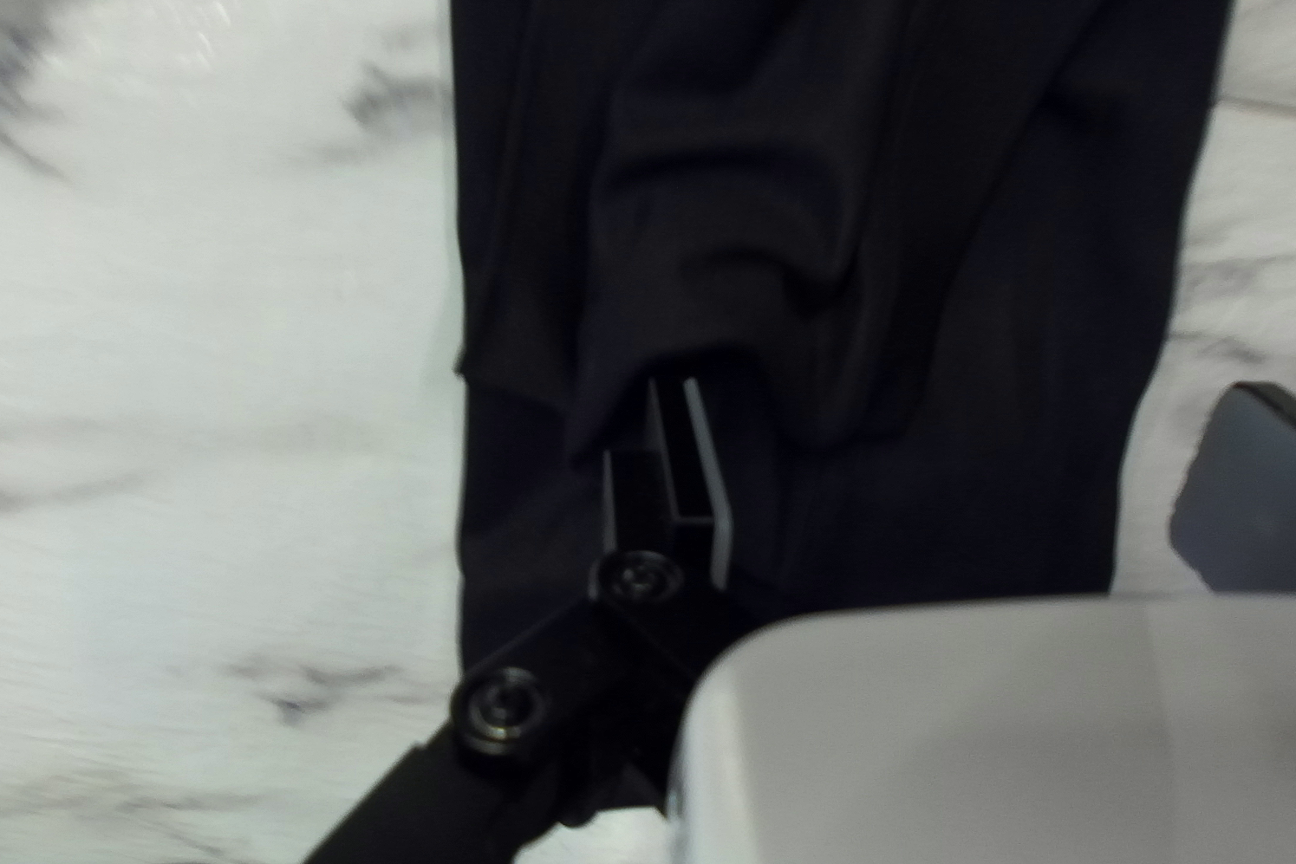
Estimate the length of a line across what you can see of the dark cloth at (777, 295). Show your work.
Physical size ≈ 18.5 cm
Endpoints: (465, 295), (1170, 295)
Size in the image = 1170 - 465 = 705 px
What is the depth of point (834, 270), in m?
0.194
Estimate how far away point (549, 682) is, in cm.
9.8
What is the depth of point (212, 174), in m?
0.216
